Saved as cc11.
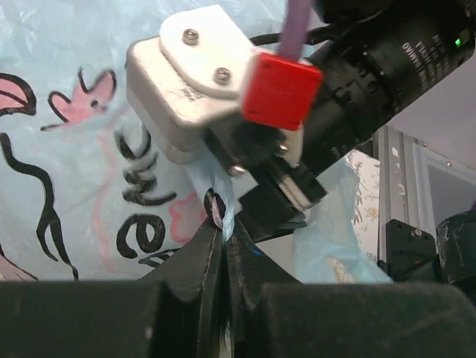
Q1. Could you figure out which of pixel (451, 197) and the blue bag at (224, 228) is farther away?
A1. pixel (451, 197)

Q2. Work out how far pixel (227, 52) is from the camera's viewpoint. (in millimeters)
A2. 116

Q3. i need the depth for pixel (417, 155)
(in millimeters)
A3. 592

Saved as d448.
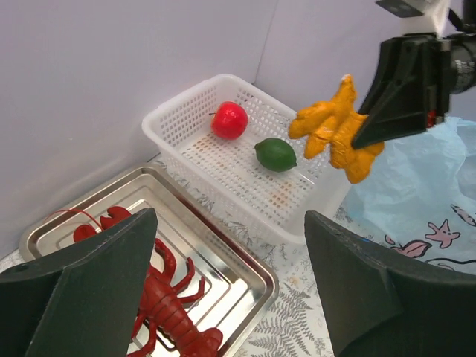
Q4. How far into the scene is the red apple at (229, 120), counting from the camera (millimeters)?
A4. 597

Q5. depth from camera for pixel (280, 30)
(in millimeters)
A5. 702

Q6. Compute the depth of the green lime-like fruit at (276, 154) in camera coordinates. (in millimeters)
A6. 588

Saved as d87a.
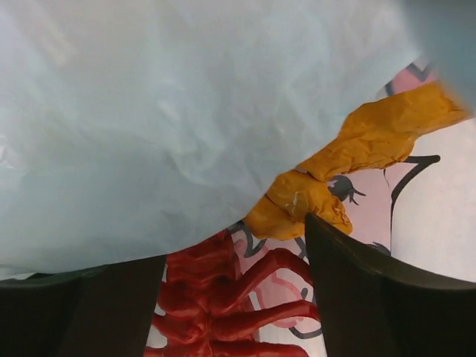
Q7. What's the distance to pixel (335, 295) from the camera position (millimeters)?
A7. 101

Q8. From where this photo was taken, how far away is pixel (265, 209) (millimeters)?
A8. 138

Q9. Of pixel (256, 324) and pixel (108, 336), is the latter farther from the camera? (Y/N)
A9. N

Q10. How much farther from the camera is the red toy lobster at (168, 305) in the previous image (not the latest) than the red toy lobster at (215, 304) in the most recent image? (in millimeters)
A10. 256

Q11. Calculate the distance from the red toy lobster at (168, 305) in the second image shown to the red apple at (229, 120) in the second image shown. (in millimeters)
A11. 366

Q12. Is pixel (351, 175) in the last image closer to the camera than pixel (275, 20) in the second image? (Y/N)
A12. Y

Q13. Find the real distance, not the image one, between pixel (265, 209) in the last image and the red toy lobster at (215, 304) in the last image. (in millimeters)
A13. 50

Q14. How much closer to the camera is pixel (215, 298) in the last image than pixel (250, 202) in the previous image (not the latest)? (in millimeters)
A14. 433

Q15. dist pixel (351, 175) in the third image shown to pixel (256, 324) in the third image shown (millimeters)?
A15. 102

